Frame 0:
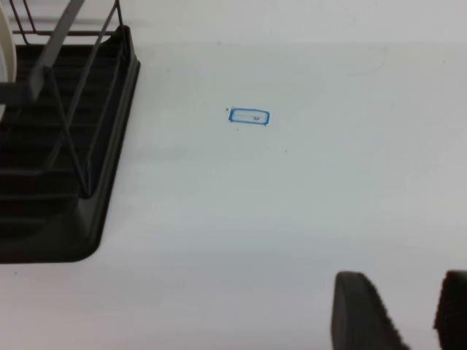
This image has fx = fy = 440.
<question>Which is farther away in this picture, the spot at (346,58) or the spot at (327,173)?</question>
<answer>the spot at (346,58)</answer>
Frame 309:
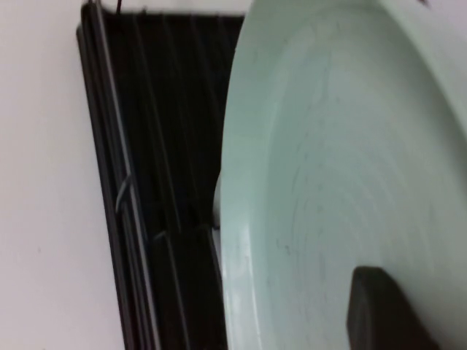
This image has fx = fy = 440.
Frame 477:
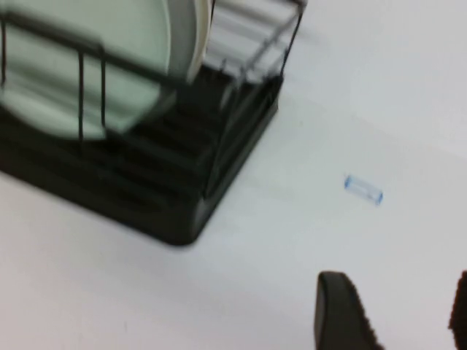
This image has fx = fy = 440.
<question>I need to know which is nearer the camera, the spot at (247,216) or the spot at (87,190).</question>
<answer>the spot at (87,190)</answer>
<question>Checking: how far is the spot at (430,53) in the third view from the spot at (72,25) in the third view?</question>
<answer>365 mm</answer>
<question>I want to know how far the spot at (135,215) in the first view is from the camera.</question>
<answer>327 mm</answer>
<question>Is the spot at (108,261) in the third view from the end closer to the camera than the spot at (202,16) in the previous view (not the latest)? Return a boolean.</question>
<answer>true</answer>
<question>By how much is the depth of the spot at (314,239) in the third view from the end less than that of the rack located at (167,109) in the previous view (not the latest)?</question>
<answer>89 mm</answer>
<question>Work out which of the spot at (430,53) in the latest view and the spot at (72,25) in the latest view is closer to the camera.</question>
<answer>the spot at (72,25) in the latest view</answer>
